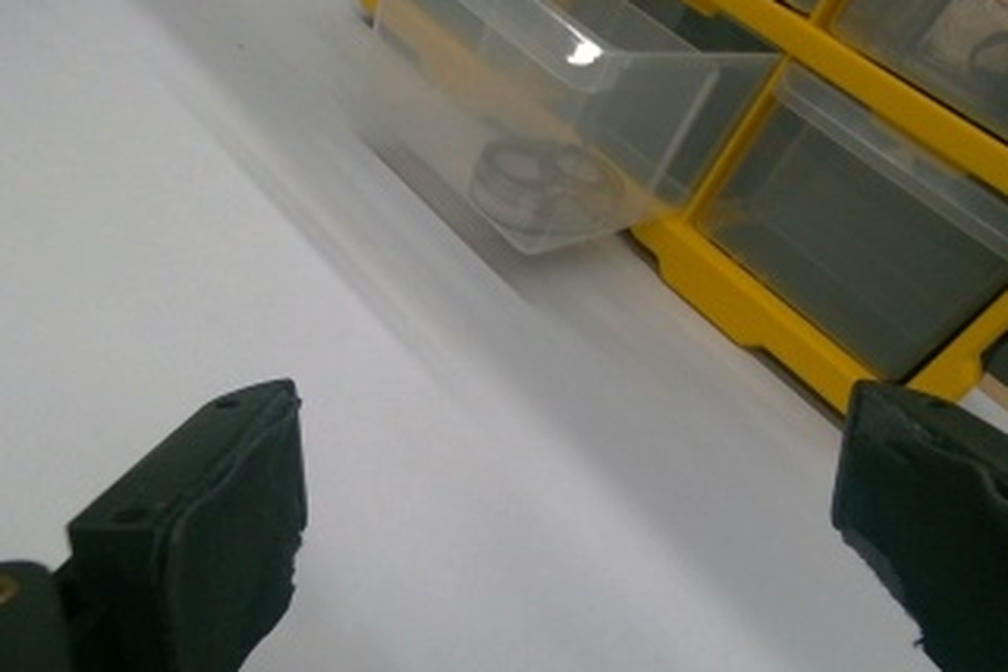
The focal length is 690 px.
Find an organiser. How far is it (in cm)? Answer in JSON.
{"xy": [557, 105], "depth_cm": 22.0}
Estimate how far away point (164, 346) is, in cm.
18.8
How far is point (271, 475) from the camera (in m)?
0.08
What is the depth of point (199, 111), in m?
0.28
